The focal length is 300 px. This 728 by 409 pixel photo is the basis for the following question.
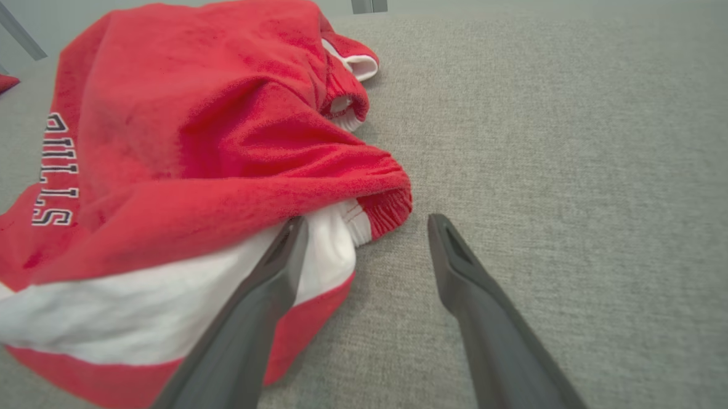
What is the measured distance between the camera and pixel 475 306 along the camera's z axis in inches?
2.90

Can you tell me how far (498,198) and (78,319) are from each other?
16.0cm

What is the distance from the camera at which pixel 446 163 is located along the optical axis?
15.2 cm

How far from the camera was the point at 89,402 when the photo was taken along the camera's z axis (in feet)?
0.37

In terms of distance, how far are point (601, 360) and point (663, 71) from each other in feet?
0.61

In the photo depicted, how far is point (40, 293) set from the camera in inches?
3.48

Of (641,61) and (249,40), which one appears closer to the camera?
(249,40)

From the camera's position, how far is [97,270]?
87mm

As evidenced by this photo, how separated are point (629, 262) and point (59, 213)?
26.1cm

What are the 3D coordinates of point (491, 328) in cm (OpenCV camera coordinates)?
(2.8, 2.8, 6.8)

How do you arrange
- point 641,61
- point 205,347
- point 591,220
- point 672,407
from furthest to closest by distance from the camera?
point 641,61 > point 591,220 > point 672,407 > point 205,347

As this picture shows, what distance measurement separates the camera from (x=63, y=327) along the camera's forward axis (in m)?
0.09

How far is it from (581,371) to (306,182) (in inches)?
4.19

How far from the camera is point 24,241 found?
154 millimetres

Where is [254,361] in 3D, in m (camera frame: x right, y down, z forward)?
(-0.024, 0.034, 0.065)

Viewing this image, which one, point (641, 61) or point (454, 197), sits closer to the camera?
point (454, 197)

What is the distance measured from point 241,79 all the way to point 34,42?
1230 millimetres

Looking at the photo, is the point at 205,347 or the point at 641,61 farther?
the point at 641,61

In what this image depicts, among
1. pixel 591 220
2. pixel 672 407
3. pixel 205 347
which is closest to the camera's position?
pixel 205 347

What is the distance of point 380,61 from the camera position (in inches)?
8.82

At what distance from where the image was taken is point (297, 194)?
0.315 ft

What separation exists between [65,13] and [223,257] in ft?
3.53

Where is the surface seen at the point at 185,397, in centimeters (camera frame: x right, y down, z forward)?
(-3.2, 3.4, 5.2)
